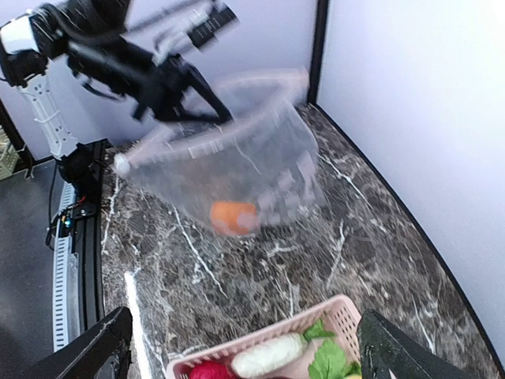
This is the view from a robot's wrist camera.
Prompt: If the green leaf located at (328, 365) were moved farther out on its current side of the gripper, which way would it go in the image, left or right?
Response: right

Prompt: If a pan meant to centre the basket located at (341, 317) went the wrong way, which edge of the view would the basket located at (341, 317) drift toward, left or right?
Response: right

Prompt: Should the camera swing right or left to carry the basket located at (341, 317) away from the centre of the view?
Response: left

